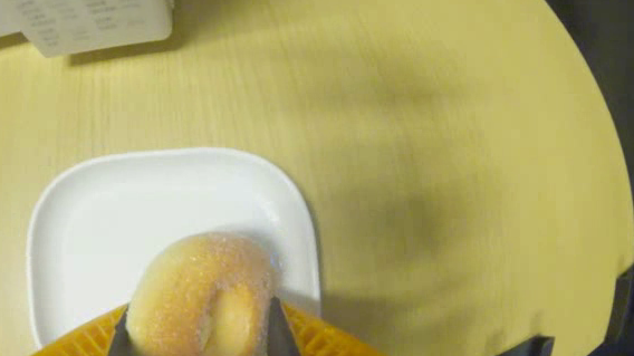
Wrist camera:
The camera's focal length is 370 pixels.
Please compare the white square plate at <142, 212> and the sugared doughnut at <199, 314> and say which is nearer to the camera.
The nearer one is the sugared doughnut.
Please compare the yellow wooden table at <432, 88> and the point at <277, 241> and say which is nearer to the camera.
The nearer one is the point at <277, 241>.
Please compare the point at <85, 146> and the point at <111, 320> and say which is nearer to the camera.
The nearer one is the point at <111, 320>.
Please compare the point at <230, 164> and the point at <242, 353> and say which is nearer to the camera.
The nearer one is the point at <242, 353>.
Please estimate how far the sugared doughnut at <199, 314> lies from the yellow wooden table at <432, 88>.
approx 201 mm
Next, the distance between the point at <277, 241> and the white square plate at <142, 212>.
70 mm
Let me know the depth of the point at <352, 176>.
Looks like 195 mm.
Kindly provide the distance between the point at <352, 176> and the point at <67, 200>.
It comes to 154 mm.
